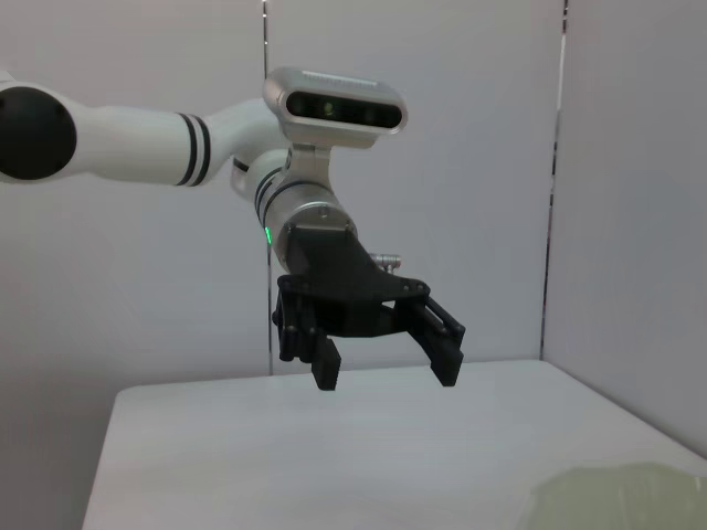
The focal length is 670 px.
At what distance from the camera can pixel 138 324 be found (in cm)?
85.8

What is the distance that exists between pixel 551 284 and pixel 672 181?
0.272 meters

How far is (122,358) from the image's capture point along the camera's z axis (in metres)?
0.862

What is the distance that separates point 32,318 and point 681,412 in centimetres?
76.1

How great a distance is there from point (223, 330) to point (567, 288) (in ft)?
1.555

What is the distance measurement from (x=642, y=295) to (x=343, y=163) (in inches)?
15.72

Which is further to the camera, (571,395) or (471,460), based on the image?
(571,395)

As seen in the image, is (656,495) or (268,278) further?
(268,278)

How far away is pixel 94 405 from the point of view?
86.6 centimetres

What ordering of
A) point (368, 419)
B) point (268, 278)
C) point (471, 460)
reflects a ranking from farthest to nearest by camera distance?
point (268, 278)
point (368, 419)
point (471, 460)

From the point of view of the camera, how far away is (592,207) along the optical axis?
0.870 meters

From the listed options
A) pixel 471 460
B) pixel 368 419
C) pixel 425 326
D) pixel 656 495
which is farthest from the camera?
pixel 368 419

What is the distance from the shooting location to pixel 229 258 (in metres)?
0.868

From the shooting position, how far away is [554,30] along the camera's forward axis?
0.902 meters

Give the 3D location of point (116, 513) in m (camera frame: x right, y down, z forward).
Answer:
(-0.208, 0.211, 0.574)

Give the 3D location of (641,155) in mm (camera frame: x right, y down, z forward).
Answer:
(322, -128, 776)

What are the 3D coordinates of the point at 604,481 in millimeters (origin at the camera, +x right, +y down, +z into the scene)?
(199, 176, 552)

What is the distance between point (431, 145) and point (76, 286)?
486 millimetres

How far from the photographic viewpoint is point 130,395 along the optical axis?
2.724ft

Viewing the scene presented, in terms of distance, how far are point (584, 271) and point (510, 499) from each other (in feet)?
1.261

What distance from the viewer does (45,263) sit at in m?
0.814

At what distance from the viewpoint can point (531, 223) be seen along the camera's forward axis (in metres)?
0.955
